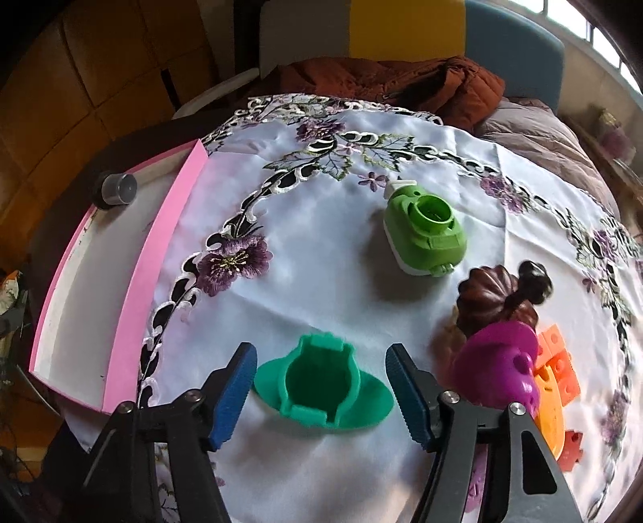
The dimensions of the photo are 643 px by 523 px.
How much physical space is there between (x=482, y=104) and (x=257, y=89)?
2.229 feet

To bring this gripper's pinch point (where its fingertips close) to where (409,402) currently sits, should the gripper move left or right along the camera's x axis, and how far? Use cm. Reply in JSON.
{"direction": "right", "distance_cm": 3.3}

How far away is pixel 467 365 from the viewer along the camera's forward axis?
0.343 feet

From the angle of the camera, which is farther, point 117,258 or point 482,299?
point 117,258

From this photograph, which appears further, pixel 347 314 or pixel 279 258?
pixel 279 258

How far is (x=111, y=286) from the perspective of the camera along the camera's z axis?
0.177m

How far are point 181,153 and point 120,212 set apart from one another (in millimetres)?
115

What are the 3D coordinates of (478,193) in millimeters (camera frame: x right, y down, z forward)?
(159, -88, 200)

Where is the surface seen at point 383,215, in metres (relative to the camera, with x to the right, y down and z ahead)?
(0.051, -0.053, 0.190)

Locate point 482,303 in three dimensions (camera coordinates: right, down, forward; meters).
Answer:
(0.089, 0.012, 0.115)

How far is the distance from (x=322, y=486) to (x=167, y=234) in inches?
8.77

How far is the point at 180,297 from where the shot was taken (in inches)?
6.56

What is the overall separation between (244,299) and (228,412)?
0.090m

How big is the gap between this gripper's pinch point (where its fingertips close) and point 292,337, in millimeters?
23

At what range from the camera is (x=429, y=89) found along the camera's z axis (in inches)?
15.16

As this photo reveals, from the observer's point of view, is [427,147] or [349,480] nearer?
[349,480]

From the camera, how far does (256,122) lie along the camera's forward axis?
0.981ft

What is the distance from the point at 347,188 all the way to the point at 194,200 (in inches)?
6.10

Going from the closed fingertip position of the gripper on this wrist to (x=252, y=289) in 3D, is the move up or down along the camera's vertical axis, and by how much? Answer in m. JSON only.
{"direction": "up", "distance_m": 0.031}

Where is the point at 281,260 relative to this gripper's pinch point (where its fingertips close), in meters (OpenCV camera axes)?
(-0.028, -0.051, 0.042)

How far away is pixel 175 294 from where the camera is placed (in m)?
0.170

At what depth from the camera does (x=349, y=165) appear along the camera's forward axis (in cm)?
22.3

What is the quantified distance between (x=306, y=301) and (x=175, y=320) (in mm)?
97

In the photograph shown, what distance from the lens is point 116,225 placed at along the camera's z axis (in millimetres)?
228

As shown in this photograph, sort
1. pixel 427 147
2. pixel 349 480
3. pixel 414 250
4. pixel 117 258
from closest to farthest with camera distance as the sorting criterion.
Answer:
1. pixel 349 480
2. pixel 414 250
3. pixel 117 258
4. pixel 427 147

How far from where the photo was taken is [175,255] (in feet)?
0.619

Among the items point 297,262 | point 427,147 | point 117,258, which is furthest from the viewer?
point 427,147
